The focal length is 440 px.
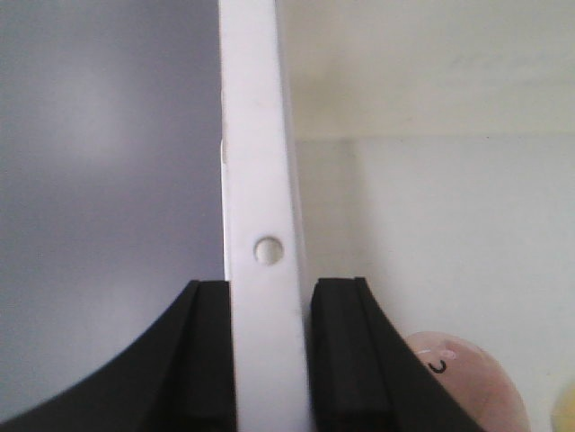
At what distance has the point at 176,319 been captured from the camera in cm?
9.1

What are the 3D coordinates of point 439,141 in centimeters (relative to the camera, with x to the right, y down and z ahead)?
(13.0, -4.4, 35.7)

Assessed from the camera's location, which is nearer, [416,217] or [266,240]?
[266,240]

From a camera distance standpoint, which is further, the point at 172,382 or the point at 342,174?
the point at 342,174

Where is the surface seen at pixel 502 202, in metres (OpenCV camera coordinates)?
(0.175, 0.005, 0.347)

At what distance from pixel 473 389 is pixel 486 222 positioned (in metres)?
0.135

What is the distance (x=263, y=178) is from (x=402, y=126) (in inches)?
10.71

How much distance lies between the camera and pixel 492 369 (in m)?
0.264

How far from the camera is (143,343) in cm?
8.3

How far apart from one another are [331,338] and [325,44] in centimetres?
17.7

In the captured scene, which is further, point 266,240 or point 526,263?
point 526,263

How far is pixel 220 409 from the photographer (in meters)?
0.074

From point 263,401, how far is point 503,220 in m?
0.316

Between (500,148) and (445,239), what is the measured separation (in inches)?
3.66

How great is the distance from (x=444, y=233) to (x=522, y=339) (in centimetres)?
8.6

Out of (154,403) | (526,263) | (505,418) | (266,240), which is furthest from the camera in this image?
(526,263)

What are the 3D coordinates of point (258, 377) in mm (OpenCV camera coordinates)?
(-3, 33, 82)

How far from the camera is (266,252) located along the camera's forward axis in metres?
0.090

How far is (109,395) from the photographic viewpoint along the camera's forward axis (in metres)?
0.068

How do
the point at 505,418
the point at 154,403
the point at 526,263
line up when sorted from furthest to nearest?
the point at 526,263, the point at 505,418, the point at 154,403

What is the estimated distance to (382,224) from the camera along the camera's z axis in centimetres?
33.7

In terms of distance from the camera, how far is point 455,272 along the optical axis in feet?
1.066

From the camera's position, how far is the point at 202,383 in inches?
3.10
